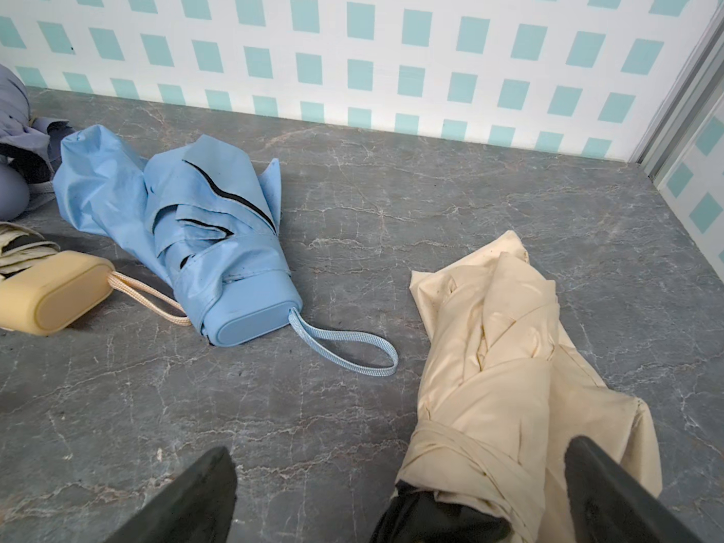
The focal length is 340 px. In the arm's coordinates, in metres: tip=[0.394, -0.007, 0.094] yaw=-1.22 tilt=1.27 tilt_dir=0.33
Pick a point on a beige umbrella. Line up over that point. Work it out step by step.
Beige umbrella: at (512, 393)
Spot straight below the gripper: (385, 519)
Gap right in the image ≈ 0.053 m
Gap up in the image ≈ 0.042 m
Image right, in the arm's axes = (cos(yaw), sin(yaw)) = (cos(-1.22), sin(-1.22)) = (0.344, -0.939)
Image up, in the arm's axes = (-sin(yaw), cos(yaw)) = (0.939, 0.344)
Move = gap right × image right + gap up × image up = 0.053 × (0.344, -0.939) + 0.042 × (0.939, 0.344) = (0.058, -0.035) m
Target = tip + move = (0.394, -0.007) + (0.058, -0.035) = (0.452, -0.042) m
Distance to move = √(0.058² + (-0.035)²) = 0.068 m
Lined up before moving (within 0.02 m)? 0.068 ≥ 0.02, so no
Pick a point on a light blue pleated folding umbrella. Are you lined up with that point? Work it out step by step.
Light blue pleated folding umbrella: at (187, 208)
Spot straight below the gripper: (385, 519)
Gap right in the image ≈ -0.125 m
Gap up in the image ≈ 0.144 m
Image right, in the arm's axes = (cos(yaw), sin(yaw)) = (cos(-1.22), sin(-1.22)) = (0.344, -0.939)
Image up, in the arm's axes = (-sin(yaw), cos(yaw)) = (0.939, 0.344)
Move = gap right × image right + gap up × image up = -0.125 × (0.344, -0.939) + 0.144 × (0.939, 0.344) = (0.092, 0.167) m
Target = tip + move = (0.394, -0.007) + (0.092, 0.167) = (0.486, 0.160) m
Distance to move = √(0.092² + 0.167²) = 0.191 m
Lined up (within 0.02 m)? 0.191 ≥ 0.02, so no
